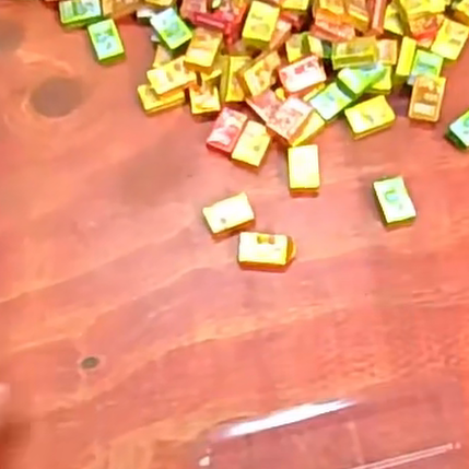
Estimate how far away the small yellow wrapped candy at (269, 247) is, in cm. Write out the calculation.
Edges: (237, 249), (294, 253)
Actual size ≈ 3.1 cm
Apparent size = sqrt((294 - 237)^2 + (253 - 249)^2) = 57 px
Focal length ≈ 760 px
Depth = focal length * actual size / apparent size = 760 * 3.1 / 57 = 41.3 cm
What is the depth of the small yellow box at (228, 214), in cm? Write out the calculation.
Edges: (206, 223), (251, 206)
Actual size ≈ 2.7 cm
Apparent size = sqrt((251 - 206)^2 + (223 - 206)^2) = 48 px
Depth = focal length * actual size / apparent size = 760 * 2.7 / 48 = 42.8 cm
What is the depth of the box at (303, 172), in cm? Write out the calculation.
Edges: (304, 144), (303, 193)
Actual size ≈ 2.8 cm
Apparent size = sqrt((304 - 303)^2 + (193 - 144)^2) = 49 px
Depth = focal length * actual size / apparent size = 760 * 2.8 / 49 = 43.4 cm
